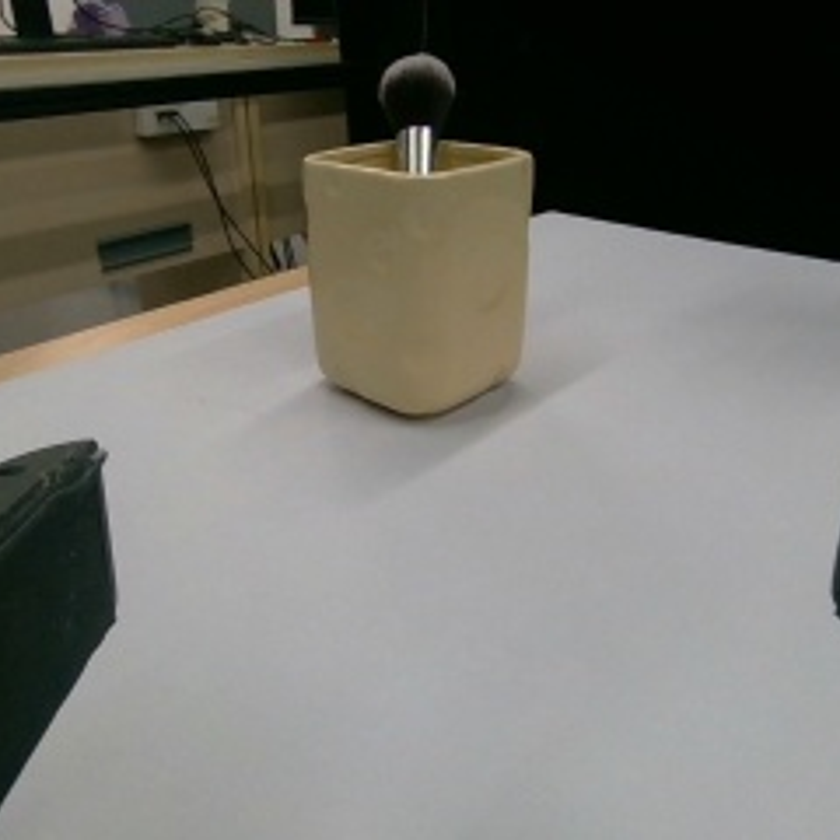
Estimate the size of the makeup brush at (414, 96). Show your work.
Real size ≈ 4.7 cm
Endpoints: (399, 151), (427, 54)
Apparent size = √((427 − 399)² + (151 − 54)²) = 101 px
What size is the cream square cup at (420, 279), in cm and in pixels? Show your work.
Real size ≈ 10.2 cm
Endpoints: (420, 176), (420, 414)
Apparent size = 414 − 176 = 238 px
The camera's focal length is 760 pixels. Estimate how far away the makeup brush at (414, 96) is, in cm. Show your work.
Distance = focal length × real size ÷ apparent size = 760 × 4.7 ÷ 101 = 35.4 cm
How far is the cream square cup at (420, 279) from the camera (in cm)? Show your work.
Distance = focal length × real size ÷ apparent size = 760 × 10.2 ÷ 238 = 32.6 cm
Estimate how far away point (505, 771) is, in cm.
18.4
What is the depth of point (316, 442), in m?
0.334
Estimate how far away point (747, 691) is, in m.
0.204
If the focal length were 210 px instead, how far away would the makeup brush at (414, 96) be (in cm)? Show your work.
Distance = focal length × real size ÷ apparent size = 210 × 4.7 ÷ 101 = 9.8 cm
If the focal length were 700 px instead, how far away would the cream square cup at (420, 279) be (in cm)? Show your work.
Distance = focal length × real size ÷ apparent size = 700 × 10.2 ÷ 238 = 30.0 cm
